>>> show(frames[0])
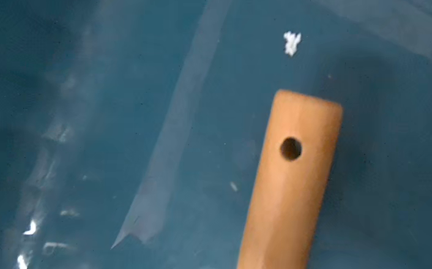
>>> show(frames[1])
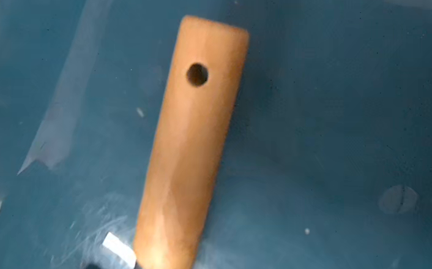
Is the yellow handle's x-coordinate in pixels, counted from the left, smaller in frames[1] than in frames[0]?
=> Yes.
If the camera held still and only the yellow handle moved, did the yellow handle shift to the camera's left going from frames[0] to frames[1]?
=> Yes.
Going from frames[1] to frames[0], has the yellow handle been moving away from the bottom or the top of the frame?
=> The top.
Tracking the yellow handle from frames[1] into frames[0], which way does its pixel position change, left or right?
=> Right.
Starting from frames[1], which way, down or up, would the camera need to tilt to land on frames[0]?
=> Up.
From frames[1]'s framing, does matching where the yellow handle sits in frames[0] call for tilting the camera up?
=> Yes.
